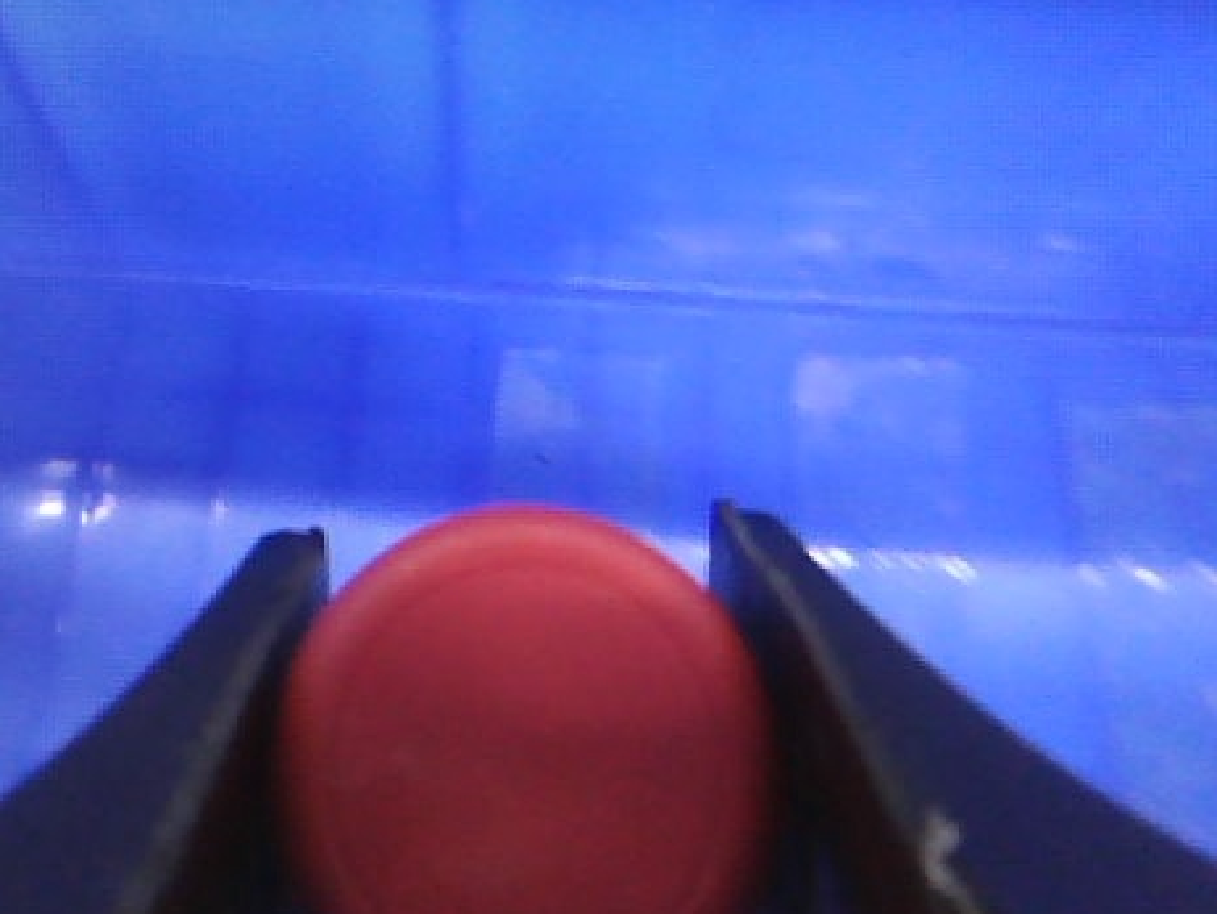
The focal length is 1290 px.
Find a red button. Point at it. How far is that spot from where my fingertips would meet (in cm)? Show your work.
Where the fingertips would meet: at (521, 618), depth ≈ 11.7 cm
Red button: at (530, 744), depth ≈ 8.5 cm
Ahead = object depth - fingertip depth = 8.5 - 11.7 = -3.2 cm
Right of the fingertips ≈ 0.0 cm
Down from the fingertips ≈ -0.1 cm
Straight-line distance = √(ahead² + right² + down²) = √((-3.2)² + 0.0² + (-0.1)²) = 3.2 cm
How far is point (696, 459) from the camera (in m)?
0.231
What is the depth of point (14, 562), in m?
0.221
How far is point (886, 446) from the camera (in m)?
0.233
